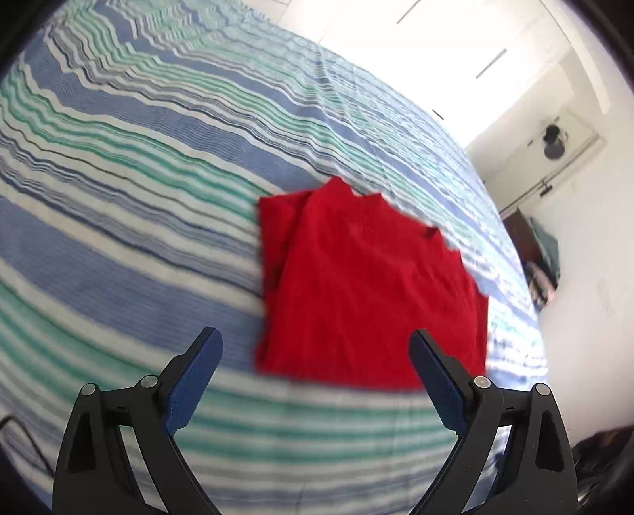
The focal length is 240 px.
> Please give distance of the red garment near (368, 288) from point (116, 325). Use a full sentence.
The segment joining the red garment near (368, 288) and point (116, 325) has a length of 228 mm.
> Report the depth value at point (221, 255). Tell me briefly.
Along the camera's viewing axis, point (221, 255) is 199 mm out.
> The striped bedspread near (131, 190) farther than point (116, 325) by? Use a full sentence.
The offset in depth of the striped bedspread near (131, 190) relative to point (116, 325) is 48 mm.
